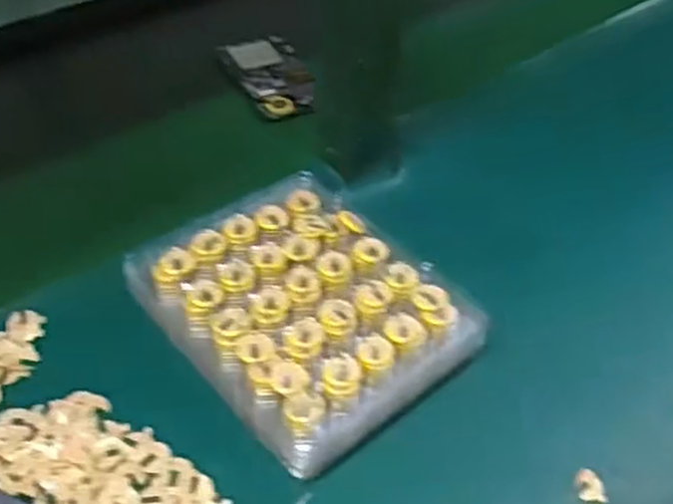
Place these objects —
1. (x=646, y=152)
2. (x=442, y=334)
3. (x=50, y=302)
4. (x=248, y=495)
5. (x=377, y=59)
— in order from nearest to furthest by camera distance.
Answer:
(x=248, y=495) < (x=442, y=334) < (x=50, y=302) < (x=646, y=152) < (x=377, y=59)

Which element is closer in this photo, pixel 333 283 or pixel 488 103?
pixel 333 283

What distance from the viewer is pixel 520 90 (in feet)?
2.425

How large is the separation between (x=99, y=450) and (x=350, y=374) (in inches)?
5.51

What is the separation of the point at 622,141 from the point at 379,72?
20.42 inches

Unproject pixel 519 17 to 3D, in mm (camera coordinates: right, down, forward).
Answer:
(282, -361, 1188)

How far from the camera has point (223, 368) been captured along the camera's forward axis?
1.418ft

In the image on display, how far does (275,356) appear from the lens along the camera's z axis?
16.73 inches

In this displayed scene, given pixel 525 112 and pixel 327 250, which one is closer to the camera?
pixel 327 250

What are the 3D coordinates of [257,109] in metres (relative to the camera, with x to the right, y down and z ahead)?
(-0.068, -0.123, 0.673)

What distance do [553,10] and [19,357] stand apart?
0.986 m

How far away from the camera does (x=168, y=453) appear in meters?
0.423

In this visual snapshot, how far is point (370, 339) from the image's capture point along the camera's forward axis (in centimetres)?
43.4

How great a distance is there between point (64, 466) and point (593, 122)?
53.8 cm

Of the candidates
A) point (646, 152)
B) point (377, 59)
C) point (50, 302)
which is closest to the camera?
point (50, 302)

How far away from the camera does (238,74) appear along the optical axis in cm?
70.7

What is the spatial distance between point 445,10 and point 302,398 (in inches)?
36.22

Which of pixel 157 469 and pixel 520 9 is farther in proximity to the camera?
pixel 520 9

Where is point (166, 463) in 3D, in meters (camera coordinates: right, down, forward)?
(-0.091, 0.113, 0.418)

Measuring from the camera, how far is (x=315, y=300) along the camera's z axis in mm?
458

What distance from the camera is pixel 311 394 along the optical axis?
1.342 feet

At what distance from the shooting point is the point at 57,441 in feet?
1.389

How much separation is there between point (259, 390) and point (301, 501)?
0.061m
